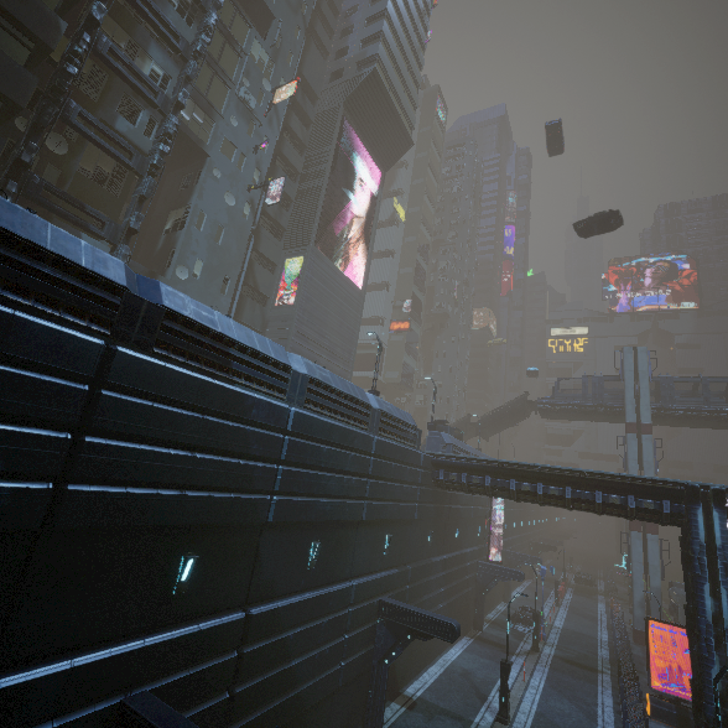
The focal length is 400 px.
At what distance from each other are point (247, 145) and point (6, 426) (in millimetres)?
27127

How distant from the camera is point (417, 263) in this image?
66.8m

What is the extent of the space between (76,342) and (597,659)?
127 ft

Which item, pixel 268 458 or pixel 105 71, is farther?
pixel 105 71

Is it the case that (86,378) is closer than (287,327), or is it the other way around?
(86,378)

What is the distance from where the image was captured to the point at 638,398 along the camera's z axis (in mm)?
41068

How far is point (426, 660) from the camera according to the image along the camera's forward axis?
23.9m

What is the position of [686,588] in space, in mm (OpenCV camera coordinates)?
(15354, 10672, 19256)

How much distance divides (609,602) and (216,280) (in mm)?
58519

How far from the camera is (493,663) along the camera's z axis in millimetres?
26207

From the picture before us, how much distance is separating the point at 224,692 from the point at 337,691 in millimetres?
6829

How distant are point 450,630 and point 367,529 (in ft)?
16.8

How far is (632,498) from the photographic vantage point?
19056 millimetres

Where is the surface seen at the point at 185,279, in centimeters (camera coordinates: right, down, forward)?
(-1077, -513, 2365)

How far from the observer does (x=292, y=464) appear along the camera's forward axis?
13.5m

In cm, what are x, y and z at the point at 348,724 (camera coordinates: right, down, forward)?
(-64, 1463, 1653)

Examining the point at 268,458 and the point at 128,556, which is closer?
the point at 128,556

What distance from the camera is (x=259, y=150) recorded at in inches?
1143

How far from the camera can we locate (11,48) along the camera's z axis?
1447cm

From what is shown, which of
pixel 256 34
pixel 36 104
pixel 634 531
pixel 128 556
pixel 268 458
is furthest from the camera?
pixel 634 531

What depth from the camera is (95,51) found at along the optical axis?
17755mm

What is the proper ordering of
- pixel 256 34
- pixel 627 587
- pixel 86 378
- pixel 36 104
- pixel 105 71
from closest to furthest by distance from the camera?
pixel 86 378, pixel 36 104, pixel 105 71, pixel 256 34, pixel 627 587

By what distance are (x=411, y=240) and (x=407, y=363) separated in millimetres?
21118
